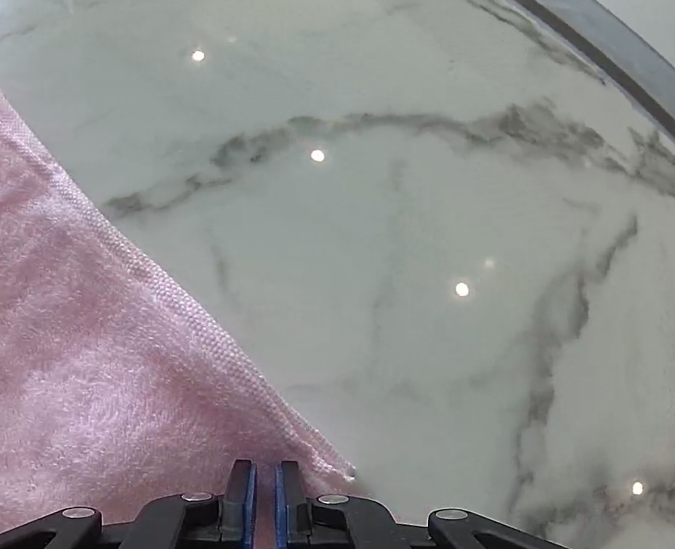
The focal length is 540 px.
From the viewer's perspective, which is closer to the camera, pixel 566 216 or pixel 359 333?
pixel 359 333

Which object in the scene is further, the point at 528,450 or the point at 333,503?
the point at 528,450

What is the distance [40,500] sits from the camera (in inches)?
4.85

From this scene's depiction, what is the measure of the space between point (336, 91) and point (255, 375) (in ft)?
0.50

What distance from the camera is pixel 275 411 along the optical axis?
13.8cm

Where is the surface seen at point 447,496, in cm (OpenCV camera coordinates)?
(3.9, 7.4, 17.3)

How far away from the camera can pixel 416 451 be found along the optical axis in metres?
0.18

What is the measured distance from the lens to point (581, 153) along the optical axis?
254 millimetres

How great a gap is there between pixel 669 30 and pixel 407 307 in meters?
1.20

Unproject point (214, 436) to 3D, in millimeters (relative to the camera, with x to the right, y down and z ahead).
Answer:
(-33, 43, 139)

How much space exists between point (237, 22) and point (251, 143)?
0.275 feet

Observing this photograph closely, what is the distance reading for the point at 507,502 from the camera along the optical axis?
0.17 metres

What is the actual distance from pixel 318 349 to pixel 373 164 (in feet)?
0.28

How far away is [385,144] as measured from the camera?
9.16 inches

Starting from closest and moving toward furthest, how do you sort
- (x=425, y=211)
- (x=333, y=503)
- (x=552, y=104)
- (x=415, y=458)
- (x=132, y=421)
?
(x=333, y=503) → (x=132, y=421) → (x=415, y=458) → (x=425, y=211) → (x=552, y=104)

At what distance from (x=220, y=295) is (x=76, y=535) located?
4.89 inches

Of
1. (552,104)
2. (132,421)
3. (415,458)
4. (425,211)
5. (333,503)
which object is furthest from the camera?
(552,104)

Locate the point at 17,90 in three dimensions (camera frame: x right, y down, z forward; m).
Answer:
(-0.150, -0.095, 0.221)

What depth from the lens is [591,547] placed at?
0.563ft

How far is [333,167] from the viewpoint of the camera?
0.22 metres

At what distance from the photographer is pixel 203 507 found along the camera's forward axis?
3.61 inches

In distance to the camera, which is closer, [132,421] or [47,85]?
[132,421]

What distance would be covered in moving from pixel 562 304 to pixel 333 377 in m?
0.10
